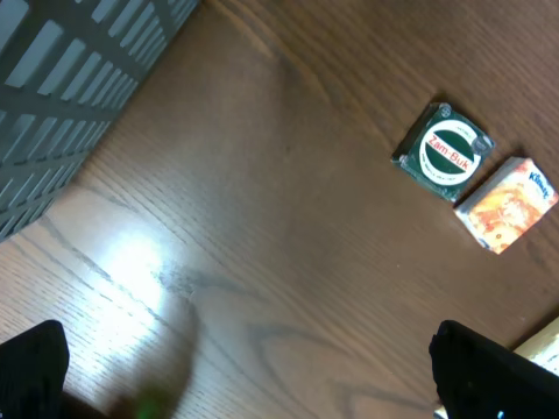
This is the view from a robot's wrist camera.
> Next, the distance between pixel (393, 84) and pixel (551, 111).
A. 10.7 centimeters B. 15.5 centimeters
B
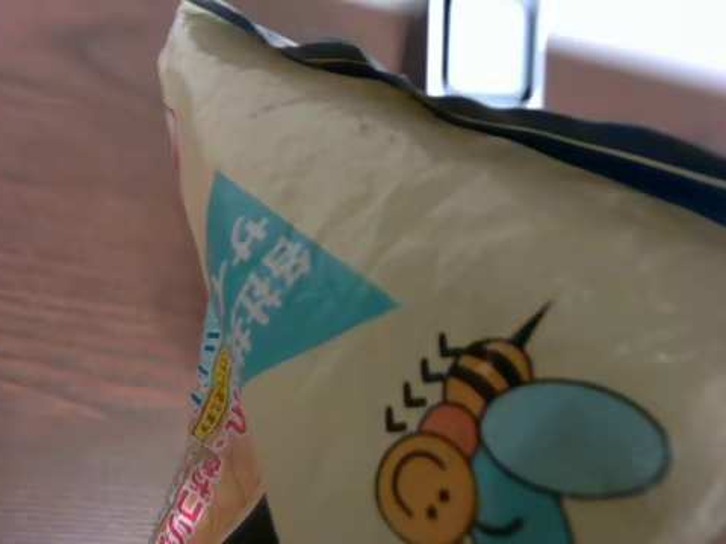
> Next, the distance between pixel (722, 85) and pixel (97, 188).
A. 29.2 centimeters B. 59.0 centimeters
B
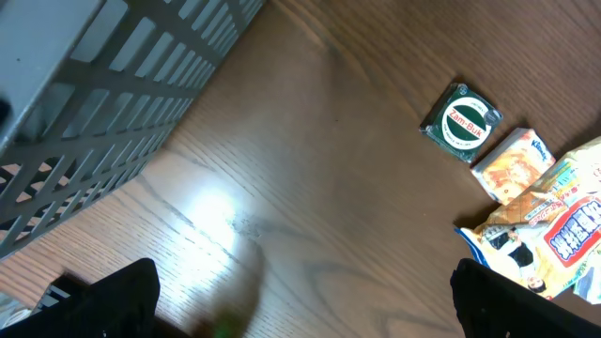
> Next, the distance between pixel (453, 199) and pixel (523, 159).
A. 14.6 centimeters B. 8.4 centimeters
B
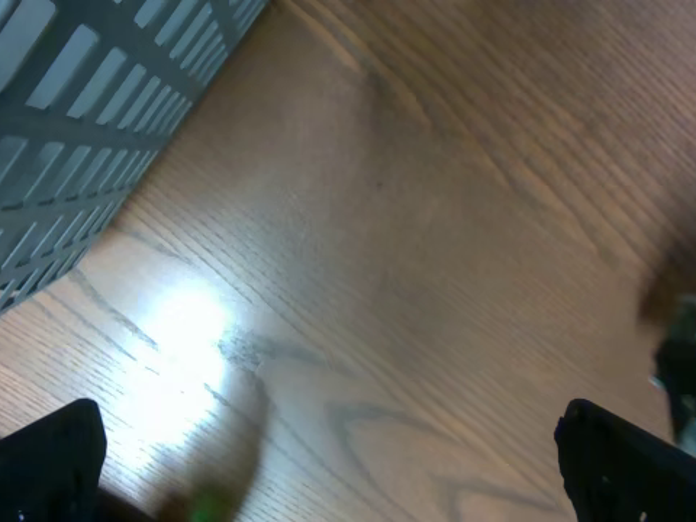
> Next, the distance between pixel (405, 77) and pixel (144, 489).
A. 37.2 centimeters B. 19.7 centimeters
A
